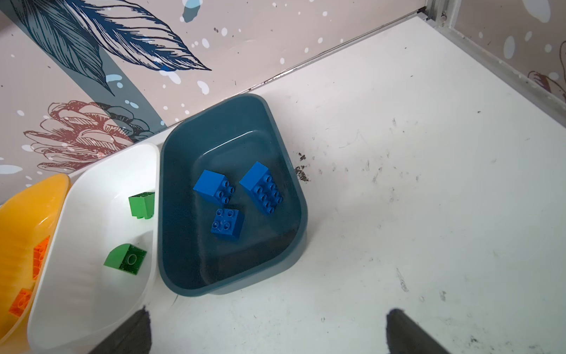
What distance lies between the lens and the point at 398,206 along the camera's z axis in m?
0.27

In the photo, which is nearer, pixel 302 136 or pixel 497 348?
pixel 497 348

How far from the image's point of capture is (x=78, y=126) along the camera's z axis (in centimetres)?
46.3

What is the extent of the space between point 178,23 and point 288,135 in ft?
0.84

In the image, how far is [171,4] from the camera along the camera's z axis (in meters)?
0.37

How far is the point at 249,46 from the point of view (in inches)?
17.47

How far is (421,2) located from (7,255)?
0.83 m

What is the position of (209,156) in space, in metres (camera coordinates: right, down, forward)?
(-0.122, -0.031, 0.384)

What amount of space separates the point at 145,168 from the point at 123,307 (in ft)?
0.64

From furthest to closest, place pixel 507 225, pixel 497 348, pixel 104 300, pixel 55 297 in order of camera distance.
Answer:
pixel 104 300, pixel 55 297, pixel 507 225, pixel 497 348

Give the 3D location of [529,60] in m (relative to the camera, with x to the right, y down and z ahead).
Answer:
(0.340, -0.151, 0.355)

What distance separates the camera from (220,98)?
0.49 m

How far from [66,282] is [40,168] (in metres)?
0.38

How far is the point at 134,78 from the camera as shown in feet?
1.41

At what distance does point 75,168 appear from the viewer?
524 millimetres

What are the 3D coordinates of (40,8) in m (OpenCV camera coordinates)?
(-0.357, -0.231, 0.332)

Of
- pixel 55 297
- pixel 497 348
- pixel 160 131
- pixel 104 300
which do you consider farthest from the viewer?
pixel 160 131

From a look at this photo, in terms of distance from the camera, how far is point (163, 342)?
25.7 centimetres

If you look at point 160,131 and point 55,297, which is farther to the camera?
point 160,131

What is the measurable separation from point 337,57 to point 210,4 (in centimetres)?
22.9

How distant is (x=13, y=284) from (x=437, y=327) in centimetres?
59.0

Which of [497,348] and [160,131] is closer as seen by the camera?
[497,348]

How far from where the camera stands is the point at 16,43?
351 mm
